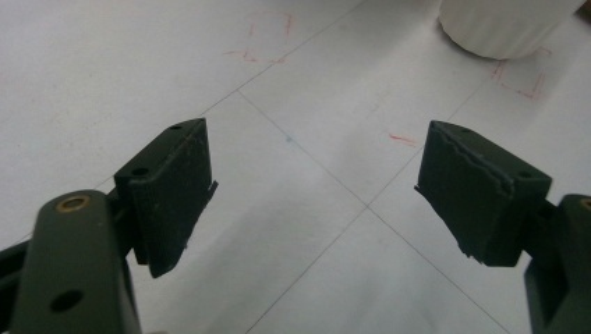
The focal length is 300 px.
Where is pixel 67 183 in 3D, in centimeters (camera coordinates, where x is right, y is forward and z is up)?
(-10.5, 13.8, -0.7)

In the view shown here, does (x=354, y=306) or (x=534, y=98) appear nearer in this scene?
(x=354, y=306)

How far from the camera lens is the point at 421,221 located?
0.14 m

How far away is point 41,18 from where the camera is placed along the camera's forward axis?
18.7cm

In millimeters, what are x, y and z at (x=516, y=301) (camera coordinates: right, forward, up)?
(89, 121, -54)

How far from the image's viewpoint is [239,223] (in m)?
0.13

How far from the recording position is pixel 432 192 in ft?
0.33

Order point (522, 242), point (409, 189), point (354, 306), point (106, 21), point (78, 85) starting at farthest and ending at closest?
point (106, 21) > point (78, 85) > point (409, 189) > point (354, 306) > point (522, 242)

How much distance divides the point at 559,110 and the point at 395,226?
0.12 m

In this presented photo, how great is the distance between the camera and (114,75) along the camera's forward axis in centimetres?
16.8

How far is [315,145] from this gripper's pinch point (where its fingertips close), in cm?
4.5

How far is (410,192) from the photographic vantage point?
0.14 m

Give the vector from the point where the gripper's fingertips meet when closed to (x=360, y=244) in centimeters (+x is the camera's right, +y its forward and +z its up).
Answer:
(2.3, 2.2, -3.8)

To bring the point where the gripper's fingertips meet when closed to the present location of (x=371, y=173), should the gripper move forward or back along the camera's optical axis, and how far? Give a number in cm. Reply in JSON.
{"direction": "forward", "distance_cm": 3.8}

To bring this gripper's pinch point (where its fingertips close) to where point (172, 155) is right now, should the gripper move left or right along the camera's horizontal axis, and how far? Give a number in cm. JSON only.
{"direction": "left", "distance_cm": 3.8}

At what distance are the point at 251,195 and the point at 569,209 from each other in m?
0.11

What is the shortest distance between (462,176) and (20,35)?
24.5 centimetres

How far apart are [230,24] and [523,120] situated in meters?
0.18

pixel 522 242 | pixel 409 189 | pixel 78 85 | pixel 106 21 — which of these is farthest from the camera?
pixel 106 21

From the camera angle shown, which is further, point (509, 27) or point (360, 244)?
point (509, 27)

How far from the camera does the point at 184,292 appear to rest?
11.9 cm

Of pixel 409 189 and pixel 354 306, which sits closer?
pixel 354 306

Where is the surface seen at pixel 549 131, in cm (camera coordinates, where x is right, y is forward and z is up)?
(13.3, 15.7, 1.9)

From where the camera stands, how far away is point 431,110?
163mm

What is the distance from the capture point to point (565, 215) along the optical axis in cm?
6.3

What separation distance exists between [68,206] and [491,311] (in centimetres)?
14.7
